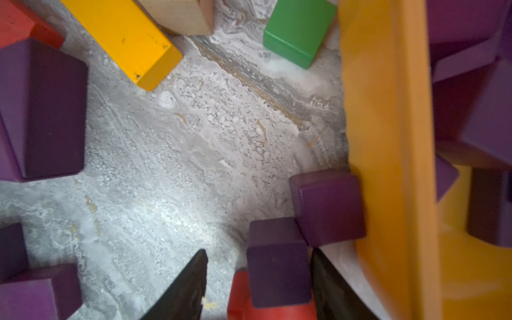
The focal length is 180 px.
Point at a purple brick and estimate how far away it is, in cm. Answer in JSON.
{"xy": [278, 266], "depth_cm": 8.7}
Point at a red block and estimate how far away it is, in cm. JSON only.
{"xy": [240, 309], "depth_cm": 9.2}
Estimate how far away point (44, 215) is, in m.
0.120
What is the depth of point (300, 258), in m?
0.087
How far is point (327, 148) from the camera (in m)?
0.114
